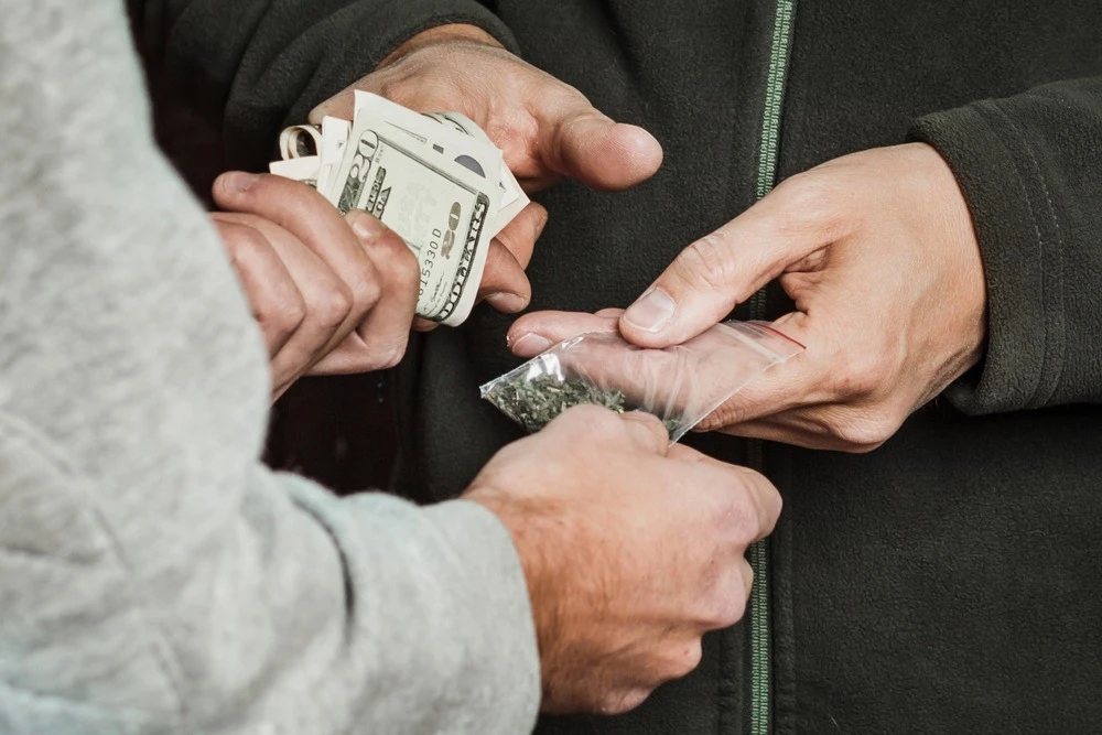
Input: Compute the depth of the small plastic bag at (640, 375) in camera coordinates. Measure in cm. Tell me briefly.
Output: Close to 47.7 centimetres.
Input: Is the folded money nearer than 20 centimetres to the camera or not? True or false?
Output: False
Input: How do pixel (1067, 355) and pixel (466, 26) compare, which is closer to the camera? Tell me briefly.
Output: Pixel (1067, 355) is closest.
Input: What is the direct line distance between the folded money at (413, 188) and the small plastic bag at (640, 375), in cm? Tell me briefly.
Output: That's roughly 10.7 centimetres.
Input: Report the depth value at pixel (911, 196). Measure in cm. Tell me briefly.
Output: It's about 46.3 centimetres away.
